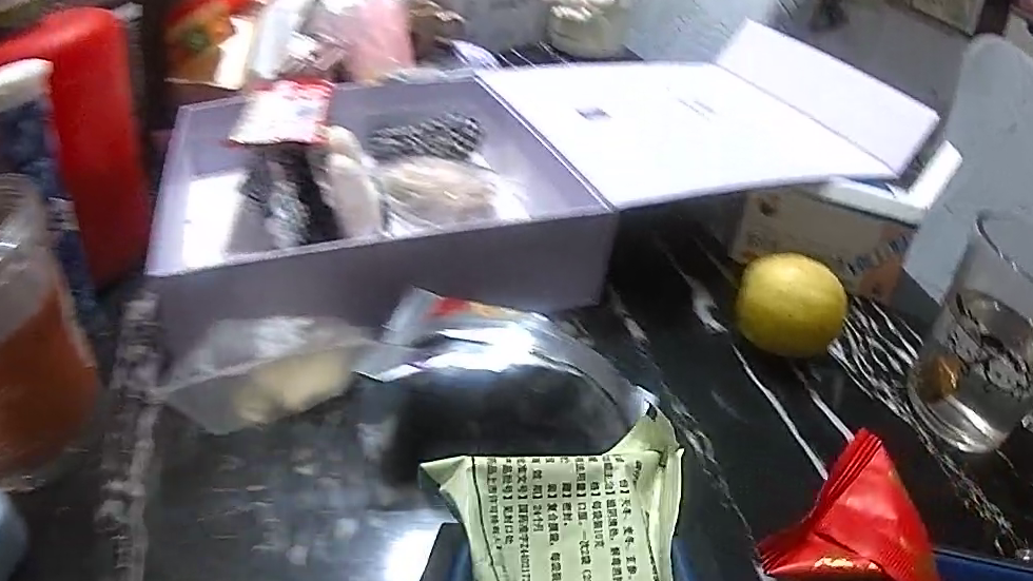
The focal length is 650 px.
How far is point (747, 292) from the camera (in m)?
0.33
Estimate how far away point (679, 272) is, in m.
0.40
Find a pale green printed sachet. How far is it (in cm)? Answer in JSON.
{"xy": [570, 540], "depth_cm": 12.0}
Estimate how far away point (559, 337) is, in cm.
25.3
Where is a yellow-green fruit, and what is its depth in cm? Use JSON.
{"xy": [793, 303], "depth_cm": 31.2}
